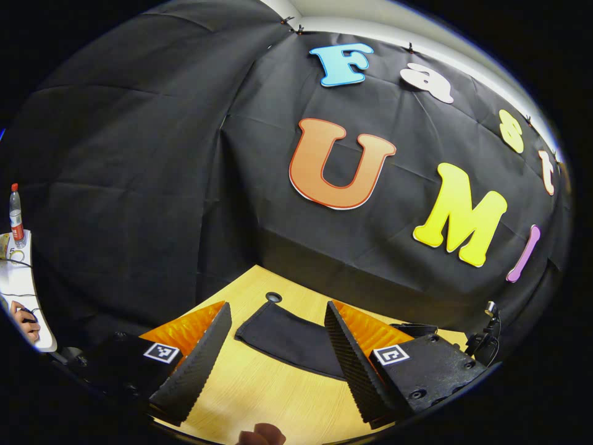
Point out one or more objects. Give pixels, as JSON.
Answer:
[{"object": "clear plastic bottle", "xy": [15, 216]}, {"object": "curved white desk", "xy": [17, 284]}]

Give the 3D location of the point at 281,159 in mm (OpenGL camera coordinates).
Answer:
(-46, 226, -597)

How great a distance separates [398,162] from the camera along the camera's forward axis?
0.52 meters

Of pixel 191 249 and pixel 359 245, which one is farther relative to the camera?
pixel 191 249

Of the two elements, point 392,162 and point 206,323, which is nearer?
point 206,323

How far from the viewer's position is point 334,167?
0.57 meters

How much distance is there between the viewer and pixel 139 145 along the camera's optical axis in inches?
15.89

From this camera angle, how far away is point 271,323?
421 millimetres

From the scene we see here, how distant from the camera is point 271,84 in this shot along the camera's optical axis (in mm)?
565

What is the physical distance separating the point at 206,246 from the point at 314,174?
50.0cm

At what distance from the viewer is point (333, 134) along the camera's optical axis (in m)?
0.56

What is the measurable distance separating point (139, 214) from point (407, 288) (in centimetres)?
89.6

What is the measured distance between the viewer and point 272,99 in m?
0.57

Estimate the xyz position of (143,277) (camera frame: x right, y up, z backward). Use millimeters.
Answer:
(-538, -219, -521)

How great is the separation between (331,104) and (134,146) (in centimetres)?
65.1

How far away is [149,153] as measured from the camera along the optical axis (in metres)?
0.44

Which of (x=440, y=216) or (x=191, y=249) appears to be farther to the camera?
(x=191, y=249)

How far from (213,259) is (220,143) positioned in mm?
502
